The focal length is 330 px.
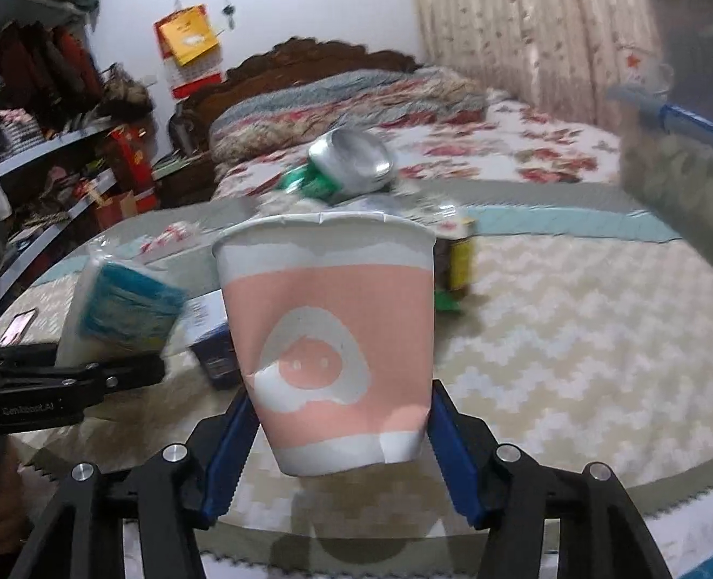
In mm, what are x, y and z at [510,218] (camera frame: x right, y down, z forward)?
(181, -85, 357)

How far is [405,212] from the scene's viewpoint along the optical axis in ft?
0.69

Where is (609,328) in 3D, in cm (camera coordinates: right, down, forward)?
(18.6, 2.5, 19.2)

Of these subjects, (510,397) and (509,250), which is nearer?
(510,397)

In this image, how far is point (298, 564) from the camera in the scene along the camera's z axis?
0.11 metres

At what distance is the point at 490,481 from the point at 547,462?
0.10m

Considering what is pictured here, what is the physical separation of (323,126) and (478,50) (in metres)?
1.09

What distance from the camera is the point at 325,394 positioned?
0.316ft

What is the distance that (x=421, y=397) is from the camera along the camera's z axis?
0.10 m

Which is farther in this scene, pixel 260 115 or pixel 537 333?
pixel 260 115

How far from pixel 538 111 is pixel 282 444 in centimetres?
176.5

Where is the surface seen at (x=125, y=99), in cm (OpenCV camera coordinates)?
(-136.7, -119.2, 140.8)

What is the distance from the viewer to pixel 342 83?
1817mm

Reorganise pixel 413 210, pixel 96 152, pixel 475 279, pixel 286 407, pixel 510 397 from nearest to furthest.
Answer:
pixel 286 407 → pixel 510 397 → pixel 413 210 → pixel 475 279 → pixel 96 152

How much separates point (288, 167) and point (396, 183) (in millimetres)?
868

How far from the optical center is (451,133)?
3.774 ft

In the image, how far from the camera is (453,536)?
4.35 inches

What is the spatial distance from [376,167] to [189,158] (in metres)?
1.96

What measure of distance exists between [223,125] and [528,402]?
2.02m

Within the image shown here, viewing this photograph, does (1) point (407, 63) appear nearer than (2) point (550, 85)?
No

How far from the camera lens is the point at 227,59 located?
1.76m

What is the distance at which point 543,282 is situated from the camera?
24.6 centimetres

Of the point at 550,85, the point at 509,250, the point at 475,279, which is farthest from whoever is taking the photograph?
the point at 550,85
